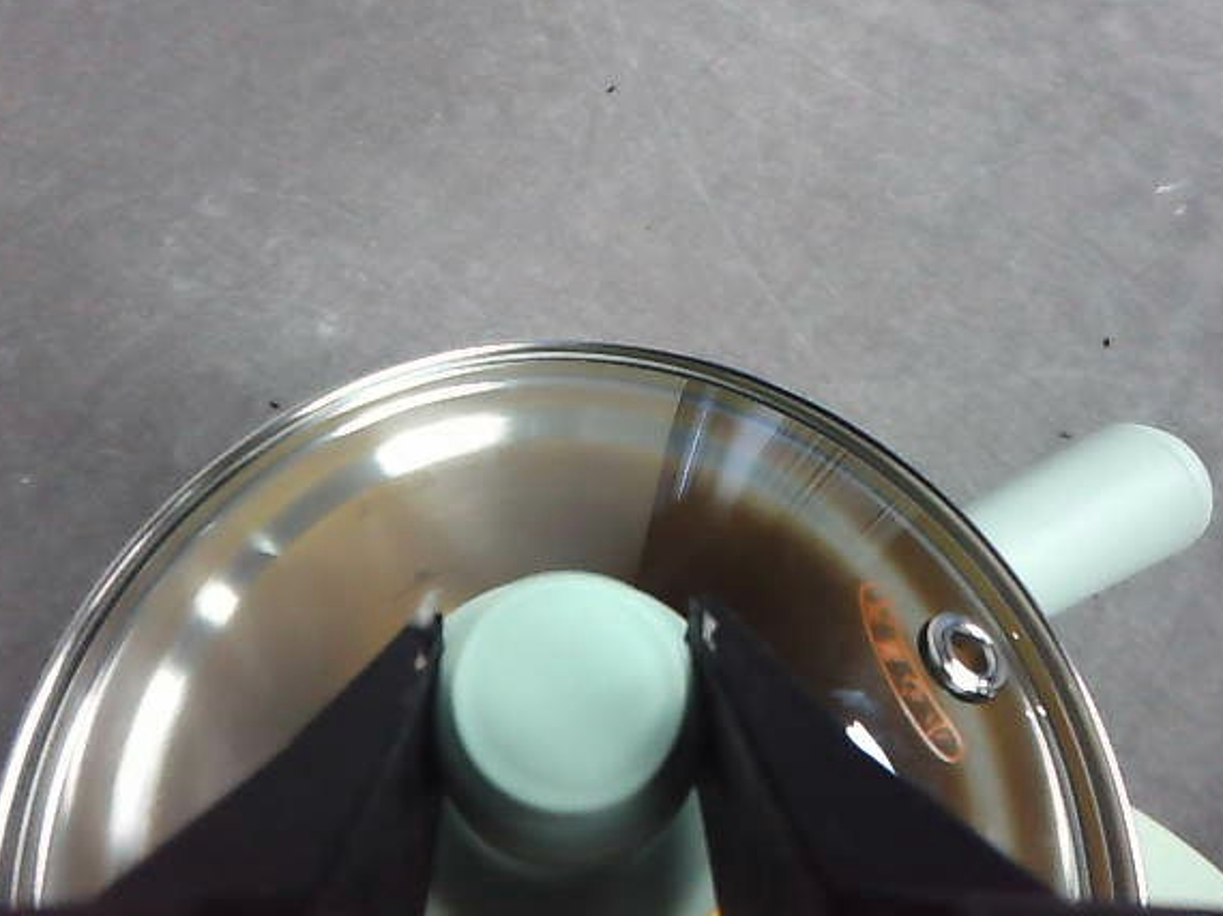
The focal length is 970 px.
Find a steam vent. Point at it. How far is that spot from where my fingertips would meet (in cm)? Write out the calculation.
Where the fingertips would meet: at (575, 636), depth ≈ 12.3 cm
Steam vent: at (966, 653), depth ≈ 15.0 cm
Forward = object depth - fingertip depth = 15.0 - 12.3 = 2.7 cm
Right of the fingertips ≈ 6.0 cm
Down from the fingertips ≈ 0.9 cm
Total distance = √(forward² + right² + down²) = √(2.7² + 6.0² + 0.9²) = 6.6 cm
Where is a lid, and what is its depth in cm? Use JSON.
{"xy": [509, 528], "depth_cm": 17.1}
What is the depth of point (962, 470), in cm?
35.7
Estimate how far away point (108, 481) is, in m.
0.341
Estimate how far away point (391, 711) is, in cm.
9.4
